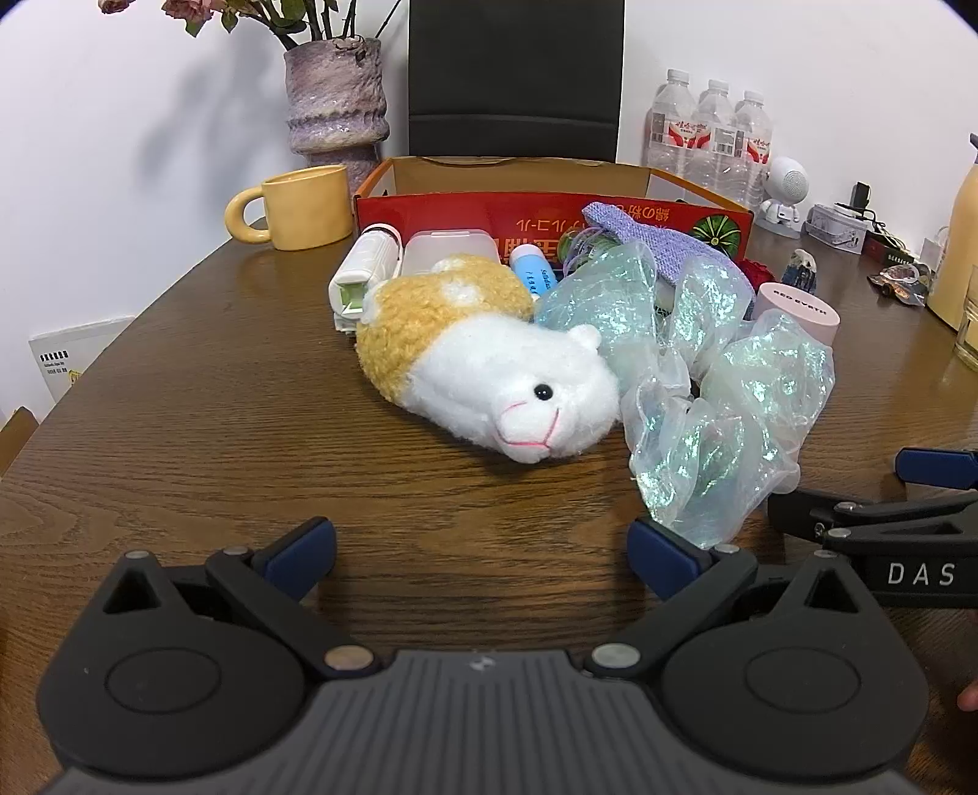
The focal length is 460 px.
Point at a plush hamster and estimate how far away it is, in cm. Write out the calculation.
Pixel: (446, 340)
Endpoints: (368, 292), (614, 421)
Size in the image = √((614 − 368)² + (421 − 292)²) = 278 px
Actual size ≈ 11.3 cm
Depth = focal length × actual size / size in the image = 460 × 11.3 / 278 = 18.7 cm
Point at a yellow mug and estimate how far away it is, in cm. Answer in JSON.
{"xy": [307, 202], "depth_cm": 39.3}
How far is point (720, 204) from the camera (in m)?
0.36
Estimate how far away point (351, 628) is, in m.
0.13
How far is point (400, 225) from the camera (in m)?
0.31
